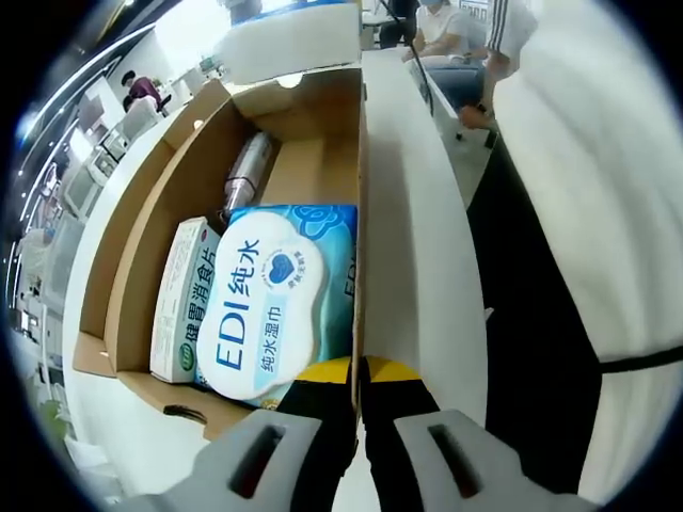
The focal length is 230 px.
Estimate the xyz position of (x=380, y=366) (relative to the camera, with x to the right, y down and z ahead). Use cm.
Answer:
(1.2, 4.6, 8.9)

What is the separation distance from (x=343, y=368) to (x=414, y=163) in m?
0.211

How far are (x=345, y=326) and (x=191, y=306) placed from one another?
104 mm

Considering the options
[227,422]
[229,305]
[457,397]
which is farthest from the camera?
[457,397]

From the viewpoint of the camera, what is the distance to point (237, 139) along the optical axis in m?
0.207

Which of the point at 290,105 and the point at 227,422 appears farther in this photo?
the point at 290,105

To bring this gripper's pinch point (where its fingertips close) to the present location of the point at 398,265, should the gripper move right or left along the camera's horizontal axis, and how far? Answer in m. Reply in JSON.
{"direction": "right", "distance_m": 0.039}

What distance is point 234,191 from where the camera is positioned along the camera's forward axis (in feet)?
0.633

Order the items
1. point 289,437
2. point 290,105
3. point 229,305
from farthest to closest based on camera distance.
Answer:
point 290,105 → point 229,305 → point 289,437

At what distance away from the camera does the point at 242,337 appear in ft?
0.336

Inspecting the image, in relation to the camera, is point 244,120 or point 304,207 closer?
point 304,207

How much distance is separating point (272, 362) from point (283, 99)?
0.249 metres

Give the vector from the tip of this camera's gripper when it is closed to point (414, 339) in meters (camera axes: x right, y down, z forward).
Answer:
(0.047, 0.009, 0.030)

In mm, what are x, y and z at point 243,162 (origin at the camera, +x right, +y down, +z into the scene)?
(-118, -104, 205)

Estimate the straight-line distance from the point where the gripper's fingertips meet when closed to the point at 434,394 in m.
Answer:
0.079

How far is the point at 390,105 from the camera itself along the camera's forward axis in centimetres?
27.7

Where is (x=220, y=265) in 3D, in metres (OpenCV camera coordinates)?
(-0.082, 0.003, 0.121)

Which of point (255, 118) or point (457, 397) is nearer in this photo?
point (457, 397)

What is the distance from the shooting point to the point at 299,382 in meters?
0.080

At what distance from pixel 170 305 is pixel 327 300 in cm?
10.8

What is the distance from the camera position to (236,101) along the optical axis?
7.31 inches

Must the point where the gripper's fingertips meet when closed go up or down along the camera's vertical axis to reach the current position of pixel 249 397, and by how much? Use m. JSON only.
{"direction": "down", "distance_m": 0.021}

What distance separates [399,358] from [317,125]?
0.258 meters

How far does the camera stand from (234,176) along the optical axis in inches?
7.80

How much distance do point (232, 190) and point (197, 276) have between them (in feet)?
0.341

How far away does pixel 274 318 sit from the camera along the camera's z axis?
10.5 cm

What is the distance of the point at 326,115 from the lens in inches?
8.65
